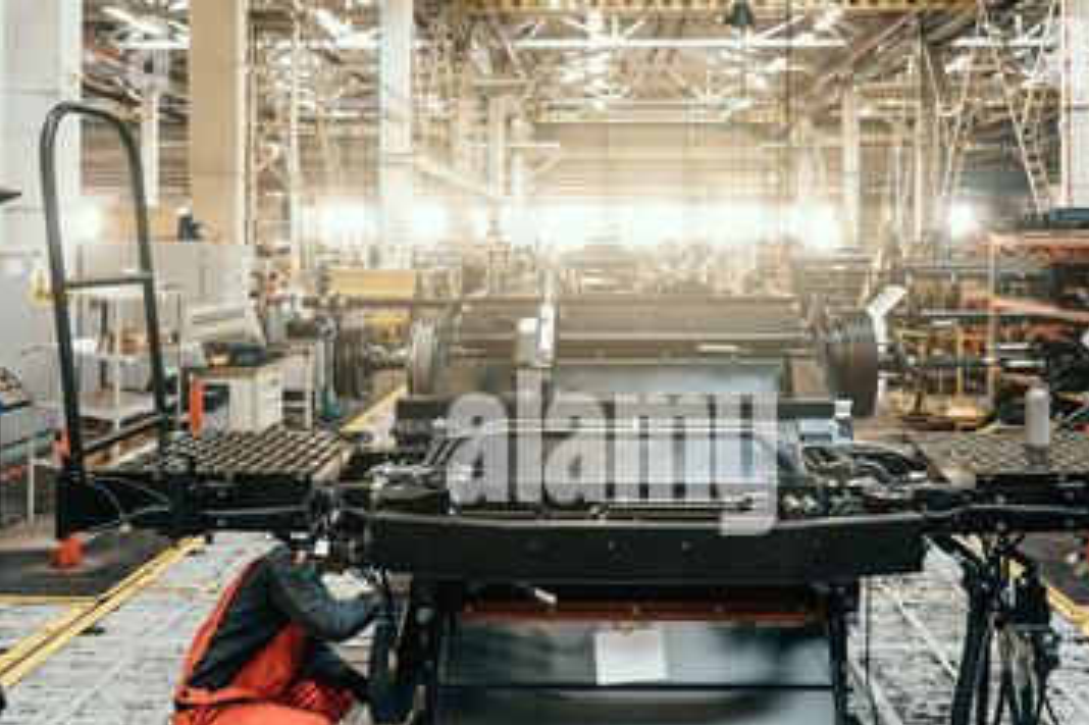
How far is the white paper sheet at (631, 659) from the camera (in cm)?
396.3
